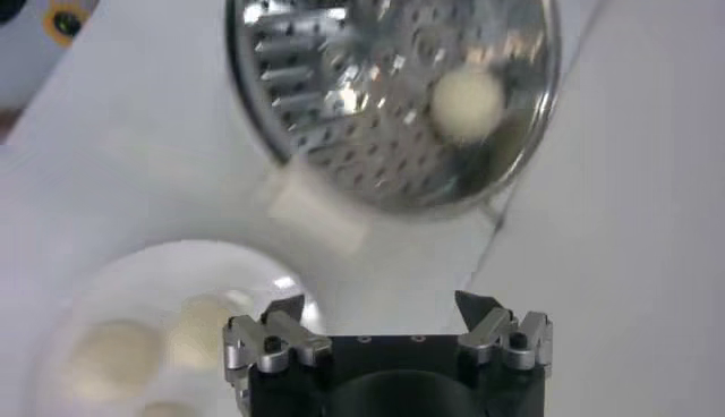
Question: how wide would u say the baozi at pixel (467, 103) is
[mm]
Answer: 73

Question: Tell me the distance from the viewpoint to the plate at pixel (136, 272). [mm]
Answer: 394

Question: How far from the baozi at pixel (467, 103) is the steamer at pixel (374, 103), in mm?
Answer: 88

